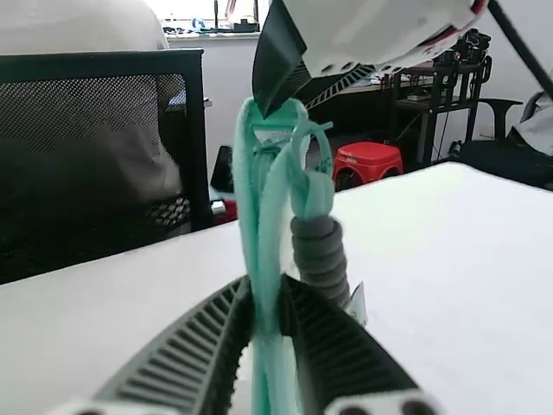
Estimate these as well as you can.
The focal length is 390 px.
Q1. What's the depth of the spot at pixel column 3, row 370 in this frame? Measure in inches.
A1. 12.6 in

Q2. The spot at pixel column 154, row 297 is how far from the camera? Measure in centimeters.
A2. 38.5 cm

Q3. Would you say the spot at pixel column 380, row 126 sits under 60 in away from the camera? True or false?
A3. false

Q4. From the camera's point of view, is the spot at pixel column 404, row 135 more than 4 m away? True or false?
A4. false

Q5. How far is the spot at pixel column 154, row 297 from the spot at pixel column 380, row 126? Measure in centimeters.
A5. 253.7 cm

